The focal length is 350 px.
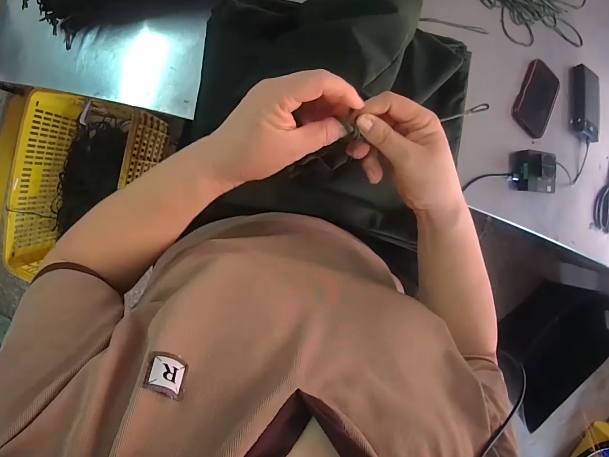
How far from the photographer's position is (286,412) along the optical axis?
7.11 inches

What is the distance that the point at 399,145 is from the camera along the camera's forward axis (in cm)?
28.2

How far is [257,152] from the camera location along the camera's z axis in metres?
0.273

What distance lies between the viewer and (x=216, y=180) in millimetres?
281

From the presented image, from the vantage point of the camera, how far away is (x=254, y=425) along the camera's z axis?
16.7 cm

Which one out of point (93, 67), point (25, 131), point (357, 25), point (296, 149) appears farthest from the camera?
point (25, 131)

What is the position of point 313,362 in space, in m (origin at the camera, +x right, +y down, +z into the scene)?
(0.009, 0.091, 0.225)

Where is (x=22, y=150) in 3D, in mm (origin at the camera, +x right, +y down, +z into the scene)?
(-836, -227, 765)

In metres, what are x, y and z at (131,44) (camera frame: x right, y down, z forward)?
(-0.286, -0.315, 0.478)

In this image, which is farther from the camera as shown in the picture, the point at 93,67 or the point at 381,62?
the point at 93,67

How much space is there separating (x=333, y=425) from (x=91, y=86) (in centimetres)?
59.3

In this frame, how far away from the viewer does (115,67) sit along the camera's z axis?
0.473 metres

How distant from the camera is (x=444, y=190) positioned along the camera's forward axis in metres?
0.293

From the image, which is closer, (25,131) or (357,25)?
(357,25)

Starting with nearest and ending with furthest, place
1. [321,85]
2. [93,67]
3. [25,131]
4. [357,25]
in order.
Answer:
1. [321,85]
2. [357,25]
3. [93,67]
4. [25,131]

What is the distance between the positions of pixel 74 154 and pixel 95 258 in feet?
3.156

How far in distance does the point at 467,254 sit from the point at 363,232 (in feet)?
0.749

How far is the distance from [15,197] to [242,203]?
0.818m

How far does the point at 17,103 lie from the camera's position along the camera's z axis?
99.4 cm

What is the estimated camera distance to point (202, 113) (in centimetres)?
45.4

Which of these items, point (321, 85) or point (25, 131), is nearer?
point (321, 85)

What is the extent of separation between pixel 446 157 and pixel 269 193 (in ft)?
0.938

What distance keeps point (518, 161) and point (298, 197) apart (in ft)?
1.320
